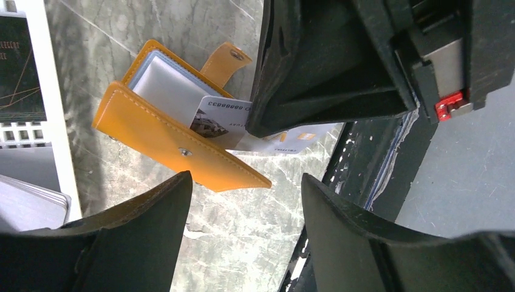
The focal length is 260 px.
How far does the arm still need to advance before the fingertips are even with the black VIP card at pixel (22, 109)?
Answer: Roughly 40 millimetres ahead of the tips.
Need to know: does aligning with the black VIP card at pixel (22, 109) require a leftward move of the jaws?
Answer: yes
